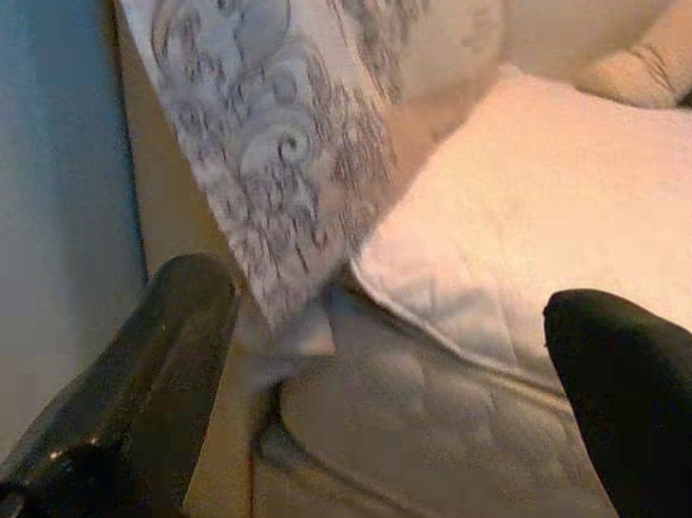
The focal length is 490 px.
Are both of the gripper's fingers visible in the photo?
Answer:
Yes, both dark fingers are visible.
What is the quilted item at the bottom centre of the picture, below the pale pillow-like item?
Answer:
It looks like a mattress or padded bedding.
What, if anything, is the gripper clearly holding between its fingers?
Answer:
Nothing that can be clearly seen.
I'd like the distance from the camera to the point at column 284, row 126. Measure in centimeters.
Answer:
35.5 cm.
